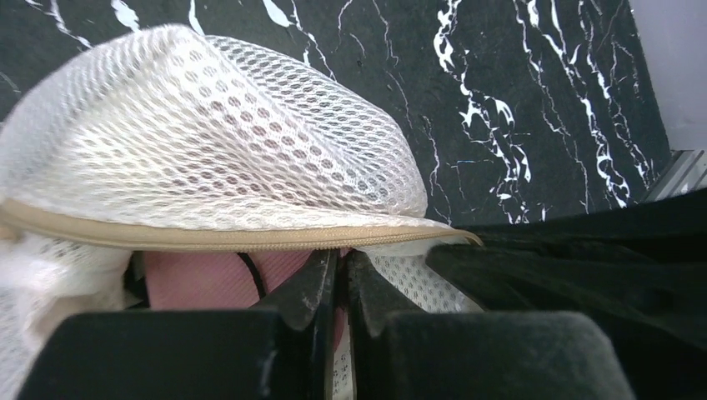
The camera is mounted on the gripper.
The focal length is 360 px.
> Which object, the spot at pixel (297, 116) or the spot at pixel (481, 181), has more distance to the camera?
The spot at pixel (481, 181).
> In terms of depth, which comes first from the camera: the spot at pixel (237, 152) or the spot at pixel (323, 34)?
The spot at pixel (237, 152).
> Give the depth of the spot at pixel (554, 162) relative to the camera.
32.5 cm.
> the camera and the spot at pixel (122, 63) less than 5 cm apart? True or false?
False.
